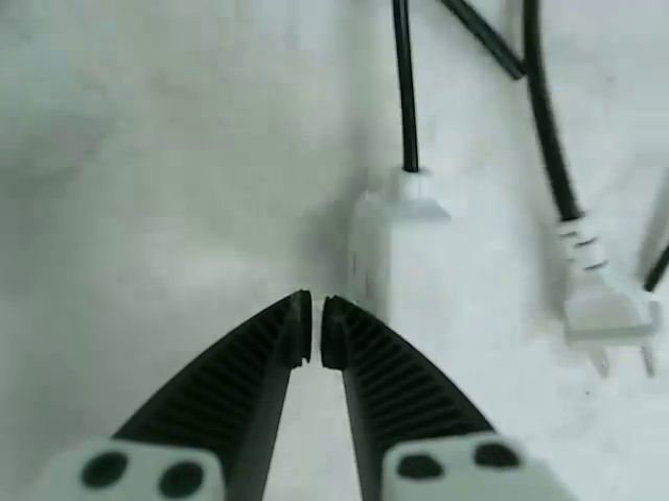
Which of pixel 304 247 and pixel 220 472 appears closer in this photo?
pixel 220 472

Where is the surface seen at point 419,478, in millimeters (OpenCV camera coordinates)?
(14, 35, 71)

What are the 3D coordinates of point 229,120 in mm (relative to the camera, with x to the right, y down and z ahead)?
(-28, -35, 134)

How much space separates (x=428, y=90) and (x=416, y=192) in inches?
1.04

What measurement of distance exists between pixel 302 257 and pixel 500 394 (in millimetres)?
79

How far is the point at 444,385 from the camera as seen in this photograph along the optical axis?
95 millimetres

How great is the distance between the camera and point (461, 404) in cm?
9.0

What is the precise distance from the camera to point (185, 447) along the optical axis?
0.077 metres

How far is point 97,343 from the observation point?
16.1 cm

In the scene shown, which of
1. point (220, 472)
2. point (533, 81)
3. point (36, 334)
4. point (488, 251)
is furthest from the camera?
point (36, 334)

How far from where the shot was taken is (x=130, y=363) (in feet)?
0.535

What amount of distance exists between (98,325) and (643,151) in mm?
170

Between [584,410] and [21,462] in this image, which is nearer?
[584,410]

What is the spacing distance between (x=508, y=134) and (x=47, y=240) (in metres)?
0.140

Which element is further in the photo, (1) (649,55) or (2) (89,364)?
(2) (89,364)

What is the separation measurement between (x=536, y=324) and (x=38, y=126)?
6.19 inches

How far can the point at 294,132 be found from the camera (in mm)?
133

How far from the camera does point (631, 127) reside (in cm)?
12.2

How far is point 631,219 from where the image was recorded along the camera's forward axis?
0.430 ft

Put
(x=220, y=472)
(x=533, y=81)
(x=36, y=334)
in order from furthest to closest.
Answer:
(x=36, y=334), (x=533, y=81), (x=220, y=472)

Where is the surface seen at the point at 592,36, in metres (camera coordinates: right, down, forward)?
(0.064, -0.050, 0.115)

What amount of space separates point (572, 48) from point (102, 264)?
0.146 meters

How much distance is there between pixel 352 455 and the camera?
0.170 metres
